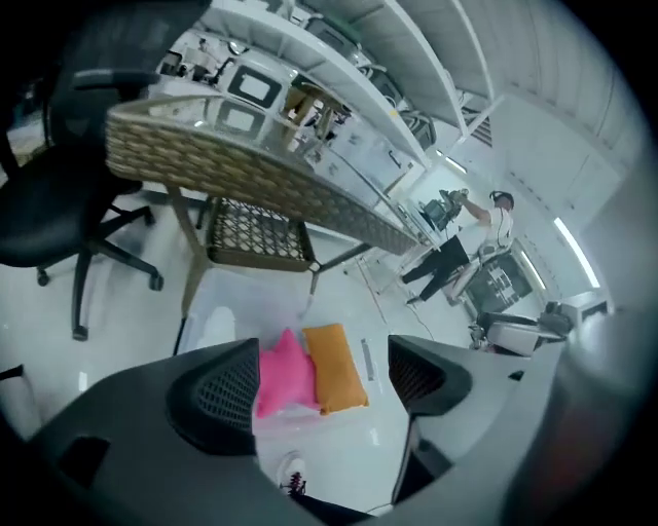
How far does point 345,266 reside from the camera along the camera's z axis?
1.324 m

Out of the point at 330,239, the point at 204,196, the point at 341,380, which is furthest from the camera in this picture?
the point at 330,239

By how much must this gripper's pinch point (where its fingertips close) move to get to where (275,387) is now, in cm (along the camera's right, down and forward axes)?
(-17.5, 35.3, 30.5)

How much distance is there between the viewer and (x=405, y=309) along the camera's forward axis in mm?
1525

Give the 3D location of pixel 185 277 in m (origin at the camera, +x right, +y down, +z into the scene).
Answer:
(-0.614, 0.059, 0.538)

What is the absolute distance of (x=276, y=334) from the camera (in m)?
0.621

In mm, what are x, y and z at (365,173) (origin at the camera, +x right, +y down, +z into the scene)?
(295, -685, 1041)

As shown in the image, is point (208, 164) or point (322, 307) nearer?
point (208, 164)

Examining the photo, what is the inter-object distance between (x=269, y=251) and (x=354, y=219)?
0.358 meters

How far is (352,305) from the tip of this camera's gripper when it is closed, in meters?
1.020

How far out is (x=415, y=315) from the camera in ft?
5.203

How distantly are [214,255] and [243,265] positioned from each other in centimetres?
9.2

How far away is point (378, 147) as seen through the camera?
2.886 feet

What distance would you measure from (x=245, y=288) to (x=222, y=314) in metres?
0.109

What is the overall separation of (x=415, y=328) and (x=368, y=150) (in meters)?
1.700

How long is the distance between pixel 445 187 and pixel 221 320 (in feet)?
18.099

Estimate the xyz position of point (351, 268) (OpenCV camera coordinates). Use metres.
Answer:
(0.221, 0.039, 1.355)

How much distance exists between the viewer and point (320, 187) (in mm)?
183

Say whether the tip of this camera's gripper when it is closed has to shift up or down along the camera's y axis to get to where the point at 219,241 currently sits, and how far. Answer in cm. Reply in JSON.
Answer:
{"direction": "up", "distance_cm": 12.1}

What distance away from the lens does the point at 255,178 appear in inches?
5.73

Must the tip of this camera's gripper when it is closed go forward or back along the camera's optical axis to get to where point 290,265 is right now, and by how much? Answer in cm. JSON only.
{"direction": "forward", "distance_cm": 41.5}

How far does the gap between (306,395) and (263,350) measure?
0.237 metres

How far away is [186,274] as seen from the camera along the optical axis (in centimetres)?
54.9

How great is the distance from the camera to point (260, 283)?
0.473 meters

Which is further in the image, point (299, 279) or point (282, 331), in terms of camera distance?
point (299, 279)

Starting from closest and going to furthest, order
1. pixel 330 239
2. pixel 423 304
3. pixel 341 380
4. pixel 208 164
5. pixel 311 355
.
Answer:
pixel 208 164
pixel 341 380
pixel 311 355
pixel 330 239
pixel 423 304

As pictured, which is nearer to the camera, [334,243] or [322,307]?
[322,307]
